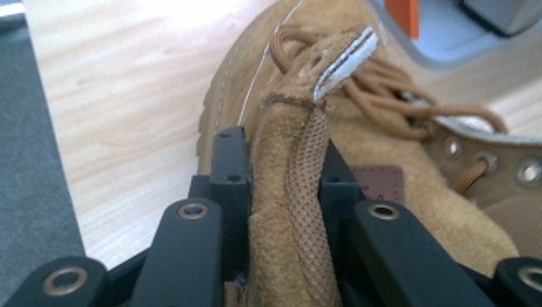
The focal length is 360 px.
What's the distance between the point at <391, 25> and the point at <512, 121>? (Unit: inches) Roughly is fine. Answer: Going straight from the point at <391, 25> to the point at <512, 121> covers 5 inches.
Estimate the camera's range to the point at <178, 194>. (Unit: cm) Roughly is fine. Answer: From the lens, the point at <178, 194> is about 25 centimetres away.
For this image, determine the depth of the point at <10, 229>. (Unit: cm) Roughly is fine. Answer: From where the picture was taken, the point at <10, 229> is about 83 centimetres away.
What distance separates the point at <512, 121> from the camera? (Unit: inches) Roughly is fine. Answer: Relative to the camera, the point at <512, 121> sits at a depth of 11 inches.
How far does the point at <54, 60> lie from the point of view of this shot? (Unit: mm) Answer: The point at <54, 60> is at a depth of 294 millimetres.
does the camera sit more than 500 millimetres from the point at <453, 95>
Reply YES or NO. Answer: NO
